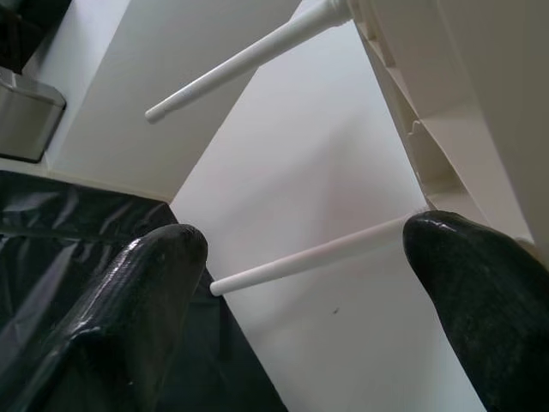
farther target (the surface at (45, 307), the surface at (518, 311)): The surface at (45, 307)
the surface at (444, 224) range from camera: 8 centimeters
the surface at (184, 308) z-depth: 9 centimeters
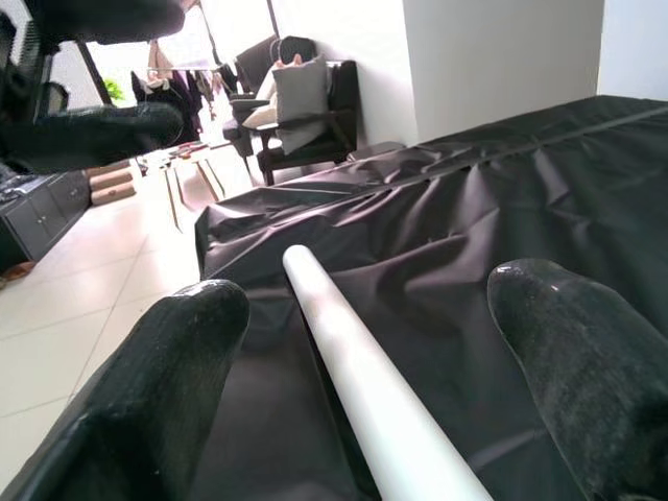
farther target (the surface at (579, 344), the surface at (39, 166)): The surface at (39, 166)
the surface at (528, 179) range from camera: 46 centimeters
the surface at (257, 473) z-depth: 20 centimeters
